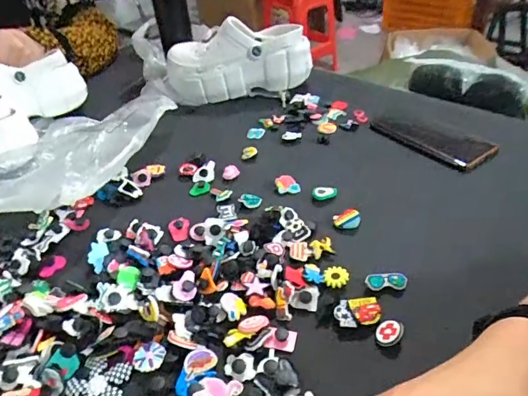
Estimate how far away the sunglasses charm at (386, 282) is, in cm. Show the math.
Endpoints: (364, 282), (407, 281)
True span ≈ 4.0 cm
Span in pixels = sqrt((407 - 364)^2 + (282 - 281)^2) = 43 px
Focal length ≈ 420 px
Distance = focal length * true span / span in pixels = 420 * 4.0 / 43 = 39.1 cm
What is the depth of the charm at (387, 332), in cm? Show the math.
Endpoints: (374, 333), (403, 333)
True span ≈ 2.4 cm
Span in pixels = 403 - 374 = 29 px
Distance = focal length * true span / span in pixels = 420 * 2.4 / 29 = 34.8 cm
